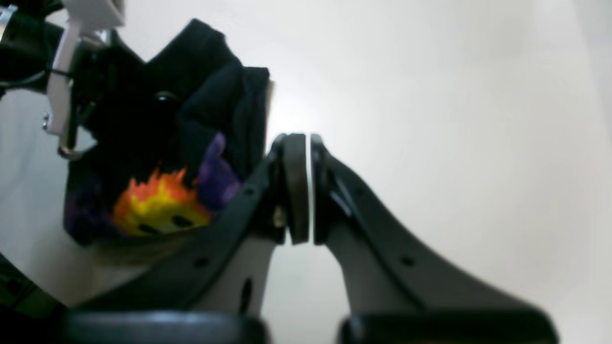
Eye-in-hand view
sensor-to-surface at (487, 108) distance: 25 cm.
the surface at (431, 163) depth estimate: 24 cm.
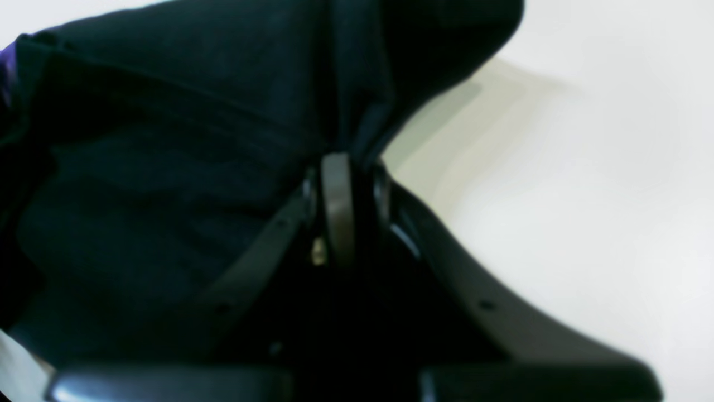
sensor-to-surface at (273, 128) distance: 13 cm.
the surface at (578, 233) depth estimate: 11 cm.
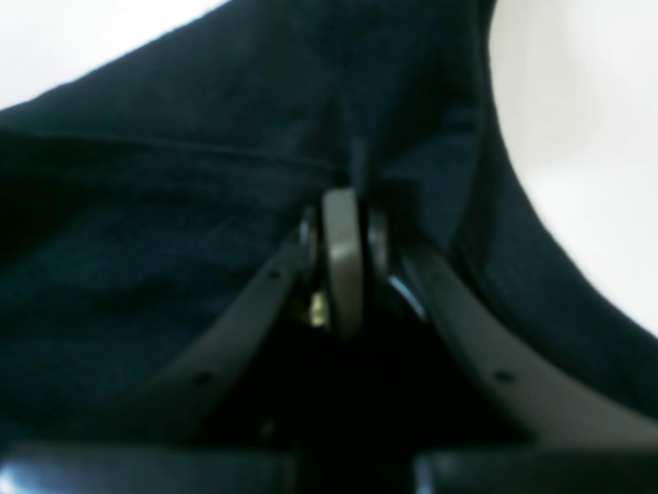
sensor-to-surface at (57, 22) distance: 18 cm.
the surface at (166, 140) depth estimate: 14 cm.
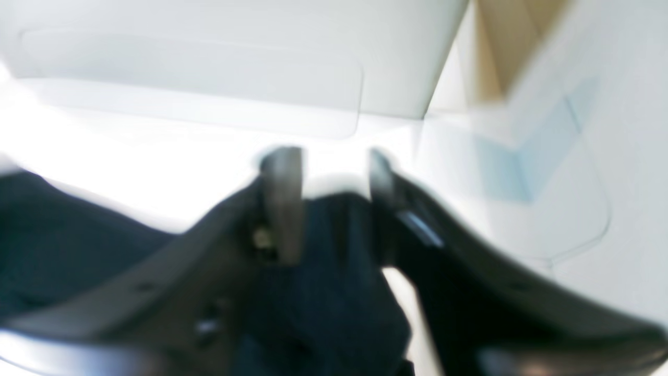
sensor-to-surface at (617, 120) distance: 29 cm.
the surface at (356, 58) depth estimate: 39 cm.
